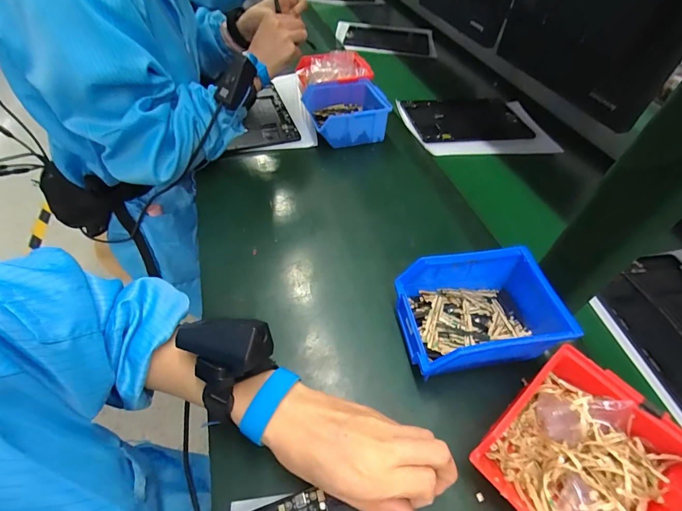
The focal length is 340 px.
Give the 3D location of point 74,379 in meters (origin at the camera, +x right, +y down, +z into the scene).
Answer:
(-0.174, 0.081, 0.225)

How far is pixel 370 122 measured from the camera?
576 millimetres

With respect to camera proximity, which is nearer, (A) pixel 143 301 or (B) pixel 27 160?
(A) pixel 143 301

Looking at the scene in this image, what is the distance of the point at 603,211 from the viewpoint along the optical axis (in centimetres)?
28.3

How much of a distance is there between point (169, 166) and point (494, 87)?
2.515 ft

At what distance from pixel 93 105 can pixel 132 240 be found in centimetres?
28.4

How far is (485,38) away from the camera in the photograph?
34.31 inches

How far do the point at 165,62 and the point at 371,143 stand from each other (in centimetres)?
33.3

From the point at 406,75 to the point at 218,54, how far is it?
547mm

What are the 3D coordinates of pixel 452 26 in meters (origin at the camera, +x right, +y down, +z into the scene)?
(0.296, -0.609, 0.915)

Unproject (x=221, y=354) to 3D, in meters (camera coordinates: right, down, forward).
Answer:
(-0.085, 0.071, 0.245)

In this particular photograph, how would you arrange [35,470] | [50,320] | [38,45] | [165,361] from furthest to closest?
[38,45] > [165,361] > [50,320] > [35,470]

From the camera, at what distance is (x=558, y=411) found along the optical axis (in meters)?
0.290

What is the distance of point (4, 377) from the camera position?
19.2 centimetres

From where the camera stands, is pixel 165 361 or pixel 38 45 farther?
pixel 38 45

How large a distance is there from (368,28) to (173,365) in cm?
104.8

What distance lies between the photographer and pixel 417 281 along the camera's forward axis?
0.375m

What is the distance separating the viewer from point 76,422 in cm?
22.6

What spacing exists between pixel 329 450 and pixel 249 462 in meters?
0.101

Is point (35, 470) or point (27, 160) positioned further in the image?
point (27, 160)

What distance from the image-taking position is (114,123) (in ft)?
1.392

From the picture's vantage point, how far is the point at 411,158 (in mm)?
612

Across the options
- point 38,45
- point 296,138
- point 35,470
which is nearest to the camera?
point 35,470
